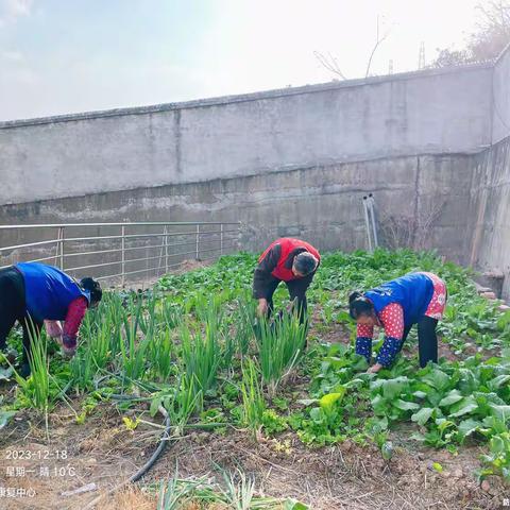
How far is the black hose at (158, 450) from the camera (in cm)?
260.2
